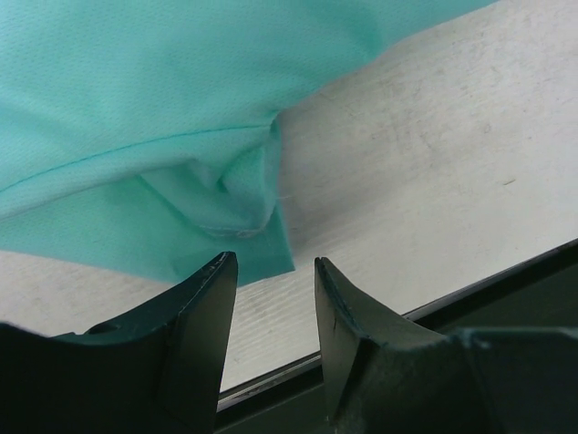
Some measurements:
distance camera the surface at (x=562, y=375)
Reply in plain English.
The distance between the lens and the surface at (x=562, y=375) is 3.0 cm.
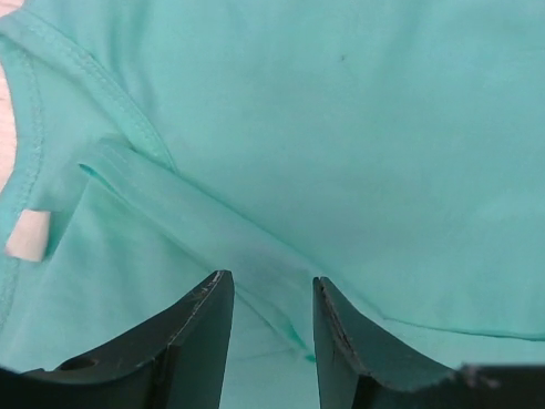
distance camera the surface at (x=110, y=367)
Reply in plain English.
The distance between the lens and the surface at (x=110, y=367) is 7.0 cm.
